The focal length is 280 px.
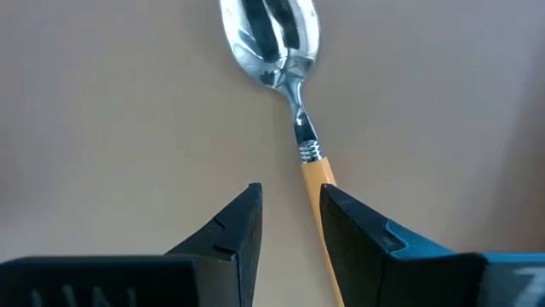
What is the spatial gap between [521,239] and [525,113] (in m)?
0.066

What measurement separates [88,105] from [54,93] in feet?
0.089

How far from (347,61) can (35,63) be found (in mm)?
206

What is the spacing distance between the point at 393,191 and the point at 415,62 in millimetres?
70

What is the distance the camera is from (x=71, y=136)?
19.0 centimetres

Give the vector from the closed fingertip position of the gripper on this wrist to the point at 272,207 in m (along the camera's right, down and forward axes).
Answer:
(-0.009, 0.014, 0.059)

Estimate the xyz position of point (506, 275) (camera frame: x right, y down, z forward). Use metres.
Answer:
(0.031, 0.016, 0.036)

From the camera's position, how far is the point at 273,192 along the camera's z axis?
0.547 feet

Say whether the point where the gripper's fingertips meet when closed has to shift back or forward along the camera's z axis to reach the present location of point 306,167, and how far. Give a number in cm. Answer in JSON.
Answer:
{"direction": "forward", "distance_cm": 4.1}

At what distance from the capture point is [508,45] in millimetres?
137

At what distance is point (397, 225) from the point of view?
0.243 feet

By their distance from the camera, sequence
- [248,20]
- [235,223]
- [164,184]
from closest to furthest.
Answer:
[235,223]
[248,20]
[164,184]

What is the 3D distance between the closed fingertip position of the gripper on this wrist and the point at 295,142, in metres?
0.058

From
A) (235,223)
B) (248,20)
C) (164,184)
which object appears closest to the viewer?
(235,223)

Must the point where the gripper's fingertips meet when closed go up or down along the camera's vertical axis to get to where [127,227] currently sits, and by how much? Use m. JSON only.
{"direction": "down", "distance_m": 0.032}

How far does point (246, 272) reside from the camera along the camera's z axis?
0.069 m

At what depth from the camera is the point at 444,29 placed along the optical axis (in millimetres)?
141

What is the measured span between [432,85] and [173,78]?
0.148m

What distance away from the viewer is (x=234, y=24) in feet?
0.460

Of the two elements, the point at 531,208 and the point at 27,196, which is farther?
the point at 27,196

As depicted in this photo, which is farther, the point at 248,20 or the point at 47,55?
the point at 47,55

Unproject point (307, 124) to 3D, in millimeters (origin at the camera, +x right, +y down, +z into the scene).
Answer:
(20, -15, 149)

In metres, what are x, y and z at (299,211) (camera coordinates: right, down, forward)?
(0.017, 0.034, 0.165)

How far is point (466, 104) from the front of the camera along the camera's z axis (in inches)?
5.62

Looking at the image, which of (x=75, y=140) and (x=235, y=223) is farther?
(x=75, y=140)

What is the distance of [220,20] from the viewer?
162mm

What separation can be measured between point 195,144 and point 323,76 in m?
0.087
